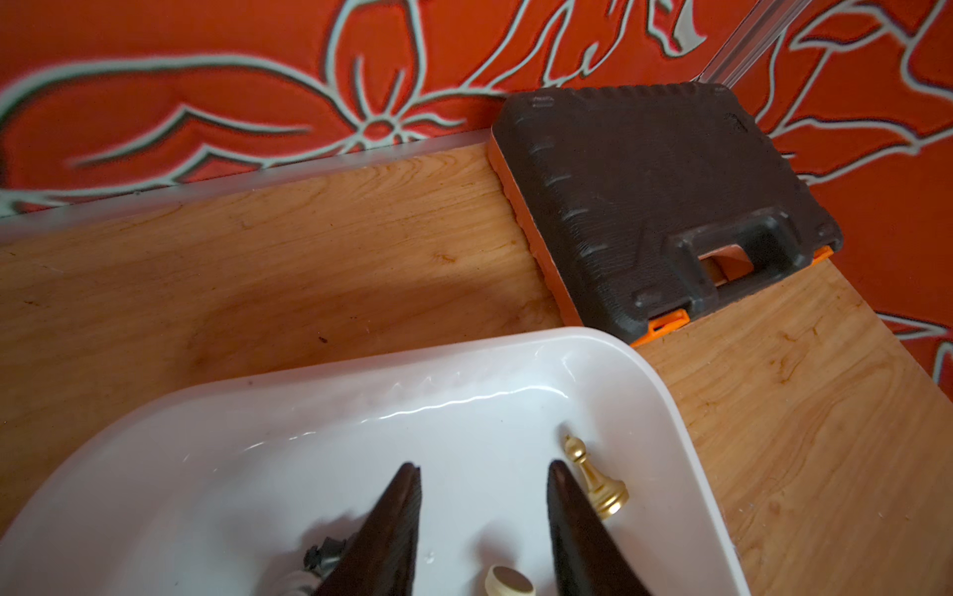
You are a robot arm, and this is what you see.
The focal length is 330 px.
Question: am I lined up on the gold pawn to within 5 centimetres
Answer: no

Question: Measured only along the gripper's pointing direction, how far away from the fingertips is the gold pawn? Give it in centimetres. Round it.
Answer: 5 centimetres

